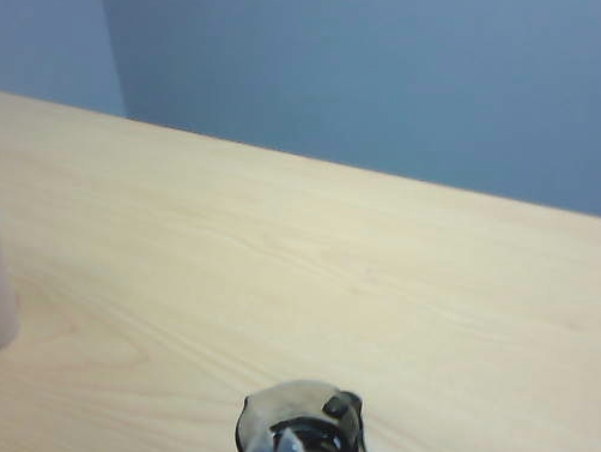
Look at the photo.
What's the 3D distance the point at (399, 95) to the point at (387, 330)?
[A] 136.0 cm [B] 76.3 cm [C] 431.9 cm [D] 242.4 cm
[A]
Compute the norm of the vector from the point at (90, 28) to the point at (498, 426).
[A] 23.2 cm [B] 103.5 cm [C] 218.6 cm [D] 49.0 cm
[C]
Which is closer to where the photo was taken from, the point at (44, 414) or the point at (304, 179)?
[A] the point at (304, 179) [B] the point at (44, 414)
[B]
distance camera the point at (399, 95)
[A] 86.8 cm [B] 165.3 cm [C] 45.6 cm [D] 23.9 cm
[B]
